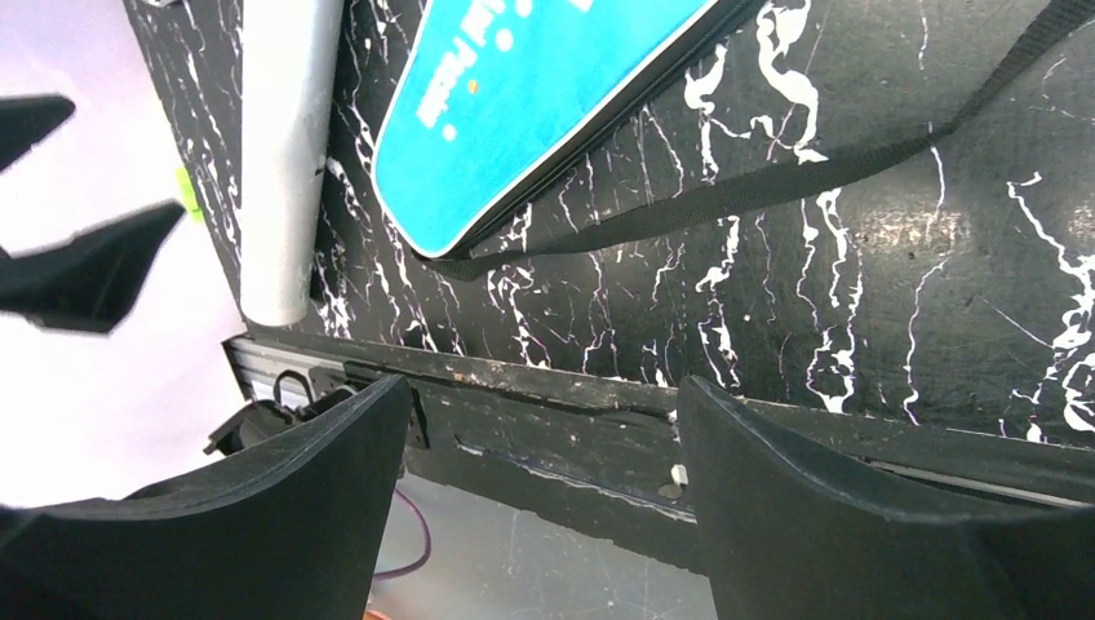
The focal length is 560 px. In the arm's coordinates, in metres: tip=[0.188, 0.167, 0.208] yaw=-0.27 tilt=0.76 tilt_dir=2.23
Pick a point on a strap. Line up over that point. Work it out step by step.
Strap: at (788, 181)
Where the gripper would land: (773, 226)
Gap right in the image ≈ 0.003 m
Gap up in the image ≈ 0.024 m
Image right, in the arm's axes = (cos(yaw), sin(yaw)) = (cos(-0.27), sin(-0.27)) = (0.964, -0.267)
Image up, in the arm's axes = (-sin(yaw), cos(yaw)) = (0.267, 0.964)
Move = gap right × image right + gap up × image up = 0.003 × (0.964, -0.267) + 0.024 × (0.267, 0.964) = (0.009, 0.022) m
Target = tip + move = (0.188, 0.167) + (0.009, 0.022) = (0.197, 0.189) m
Distance to move = √(0.009² + 0.022²) = 0.024 m
Lined up before the move (within 0.02 m)? 0.024 ≥ 0.02, so no
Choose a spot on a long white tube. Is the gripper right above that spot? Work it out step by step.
Long white tube: at (291, 26)
Where the gripper would land: (773, 226)
Gap right in the image ≈ -0.332 m
Gap up in the image ≈ 0.100 m
Image right, in the arm's axes = (cos(yaw), sin(yaw)) = (cos(-0.27), sin(-0.27)) = (0.964, -0.267)
Image up, in the arm's axes = (-sin(yaw), cos(yaw)) = (0.267, 0.964)
Move = gap right × image right + gap up × image up = -0.332 × (0.964, -0.267) + 0.100 × (0.267, 0.964) = (-0.293, 0.185) m
Target = tip + move = (0.188, 0.167) + (-0.293, 0.185) = (-0.105, 0.352) m
Distance to move = √((-0.293)² + 0.185²) = 0.347 m
Lined up (within 0.02 m)? 0.347 ≥ 0.02, so no
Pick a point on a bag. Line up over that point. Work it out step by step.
Bag: at (431, 206)
Where the gripper would land: (773, 226)
Gap right in the image ≈ -0.238 m
Gap up in the image ≈ -0.020 m, ignoring height (the point only appears above the landing spot because of the viewpoint)
Image right, in the arm's axes = (cos(yaw), sin(yaw)) = (cos(-0.27), sin(-0.27)) = (0.964, -0.267)
Image up, in the arm's axes = (-sin(yaw), cos(yaw)) = (0.267, 0.964)
Move = gap right × image right + gap up × image up = -0.238 × (0.964, -0.267) + (-0.020) × (0.267, 0.964) = (-0.235, 0.044) m
Target = tip + move = (0.188, 0.167) + (-0.235, 0.044) = (-0.047, 0.211) m
Distance to move = √((-0.235)² + 0.044²) = 0.239 m
Lined up before the move (within 0.02 m)? 0.239 ≥ 0.02, so no
